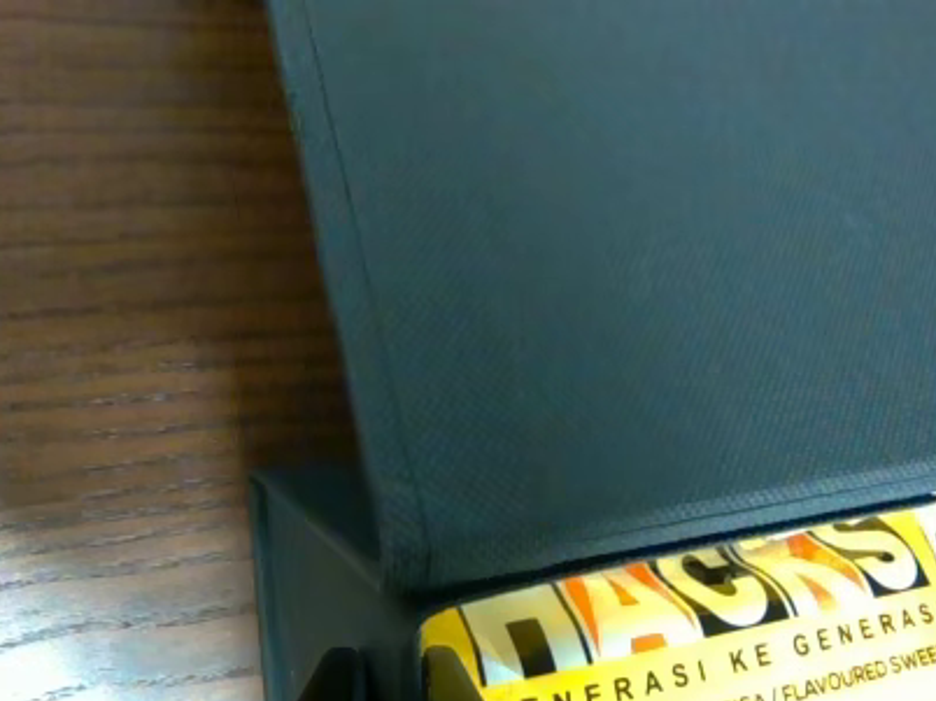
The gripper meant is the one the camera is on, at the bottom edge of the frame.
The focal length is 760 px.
Q: Alignment to the lid, two components please: lateral and vertical. (in metres) Answer in JSON. Count right and down as positive.
A: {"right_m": 0.044, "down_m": -0.052}
